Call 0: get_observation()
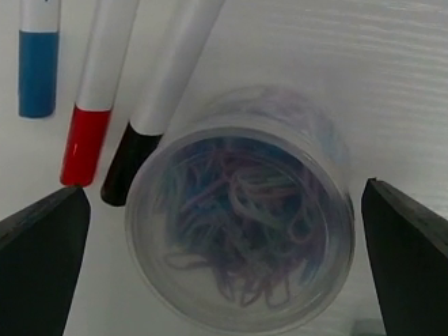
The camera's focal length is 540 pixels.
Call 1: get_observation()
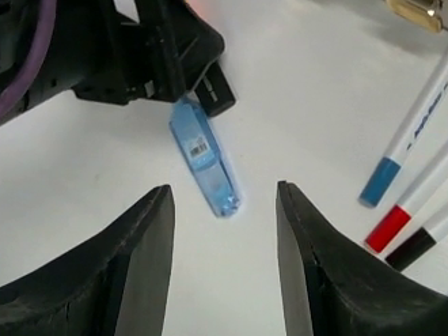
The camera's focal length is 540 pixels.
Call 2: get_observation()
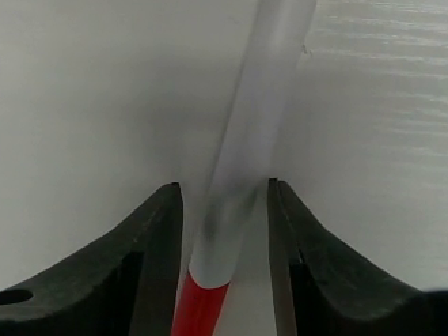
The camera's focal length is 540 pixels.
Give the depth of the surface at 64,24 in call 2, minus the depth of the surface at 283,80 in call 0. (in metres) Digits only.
-0.023
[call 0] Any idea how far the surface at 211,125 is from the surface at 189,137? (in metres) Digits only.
0.006
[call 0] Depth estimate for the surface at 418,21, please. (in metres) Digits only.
0.161
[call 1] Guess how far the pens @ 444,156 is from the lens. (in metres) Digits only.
0.322
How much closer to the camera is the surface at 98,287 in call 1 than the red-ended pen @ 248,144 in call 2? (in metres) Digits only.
0.067
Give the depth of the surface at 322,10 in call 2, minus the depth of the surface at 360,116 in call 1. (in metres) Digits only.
-0.215
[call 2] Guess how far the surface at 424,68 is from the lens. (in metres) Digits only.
0.135
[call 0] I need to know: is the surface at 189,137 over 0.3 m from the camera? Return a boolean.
False
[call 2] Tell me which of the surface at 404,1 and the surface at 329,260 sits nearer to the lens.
surface at 329,260
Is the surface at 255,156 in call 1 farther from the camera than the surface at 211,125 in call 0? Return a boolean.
True
